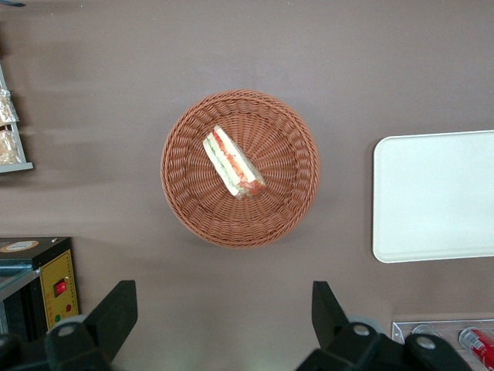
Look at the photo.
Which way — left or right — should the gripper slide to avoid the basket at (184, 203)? right
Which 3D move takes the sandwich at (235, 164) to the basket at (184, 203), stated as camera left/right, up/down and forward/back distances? left 102 millimetres; down 70 millimetres; forward 84 millimetres
